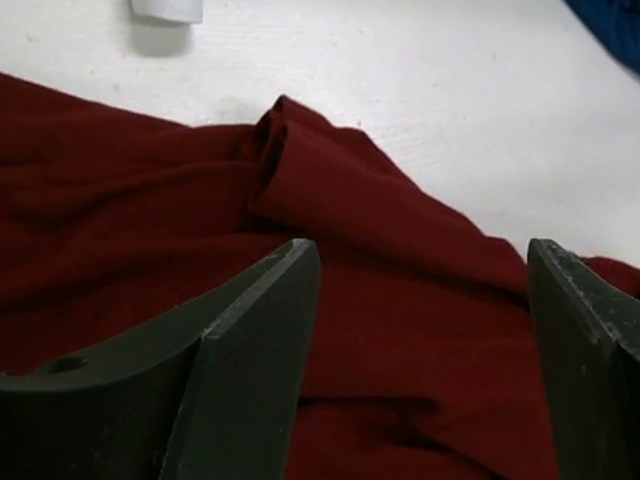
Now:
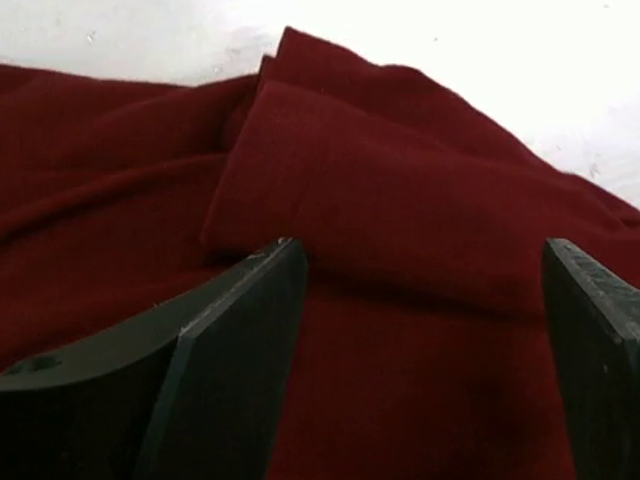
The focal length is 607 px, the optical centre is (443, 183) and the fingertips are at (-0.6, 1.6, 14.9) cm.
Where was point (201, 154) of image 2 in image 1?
[232, 160]
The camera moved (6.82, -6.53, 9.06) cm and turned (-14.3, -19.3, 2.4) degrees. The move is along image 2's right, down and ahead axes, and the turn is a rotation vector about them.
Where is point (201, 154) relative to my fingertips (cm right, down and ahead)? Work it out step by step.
Same point in image 1: (232, 160)
Lens distortion: small
With the camera's turn undone = (232, 160) rotated by (14.3, 19.3, -2.4) degrees = (438, 13)
Disparity in x = 438 - 201 = 237 px
Pixels from centre = 438 - 443 = -5 px
Depth = (focal length * move right - pixels from centre * move ahead) / disparity = (607 * 6.82 - (-5) * 9.06) / 237 = (4139.74 - (-45.3)) / 237 = 4185.04 / 237 = 17.7 cm
Right of the camera = (x - centre x) * depth / focal length = (201 - 443) * 17.7 / 607 = -7.1 cm
Down from the camera = (y - centre y) * depth / focal length = (154 - 183) * 17.7 / 607 = -0.8 cm
From the fingertips = (right, down, depth) - fingertips = (-7.1, -0.8, 17.7) - (-0.6, 1.6, 14.9) = (-6.5, -2.4, 2.8) cm
Would closing now pinch that exact spot? no
